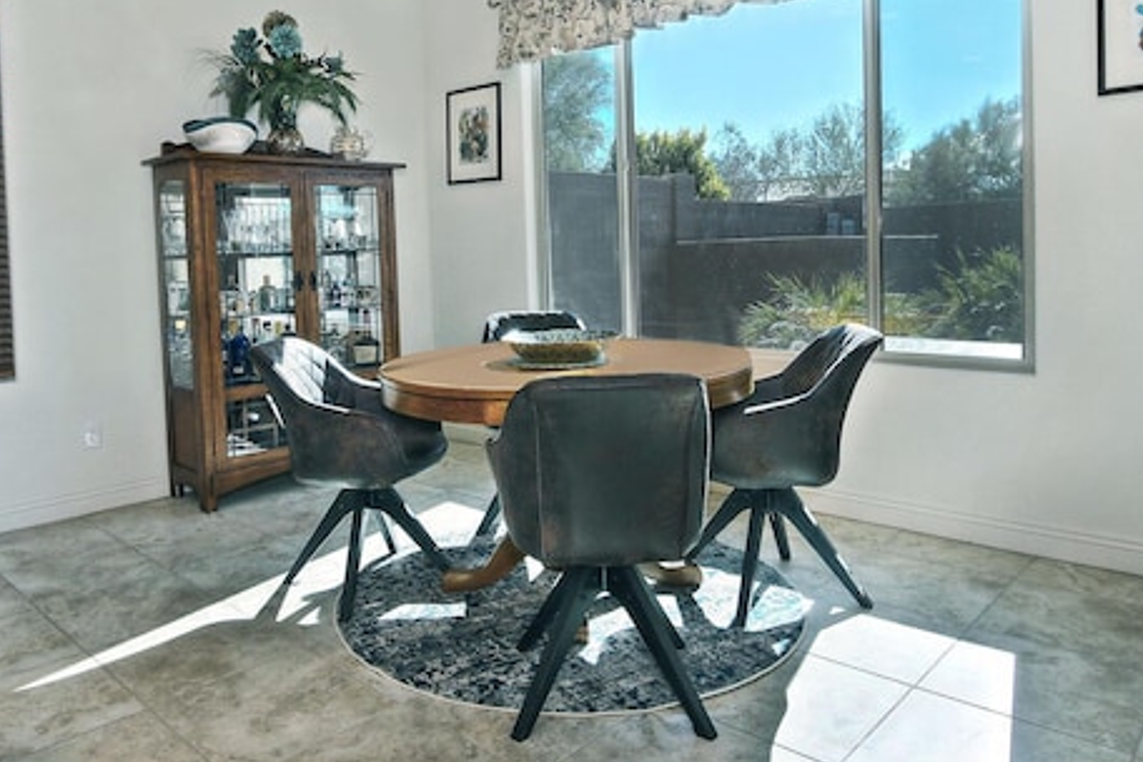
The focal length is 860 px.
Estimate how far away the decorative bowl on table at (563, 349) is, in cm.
258.0
